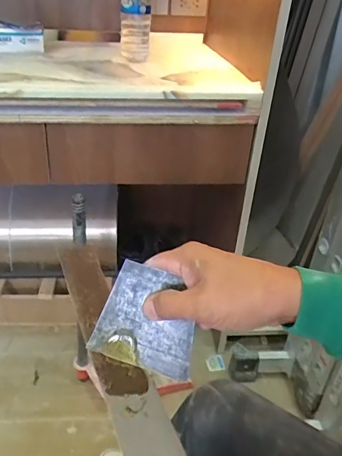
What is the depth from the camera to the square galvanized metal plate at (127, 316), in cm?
38.1
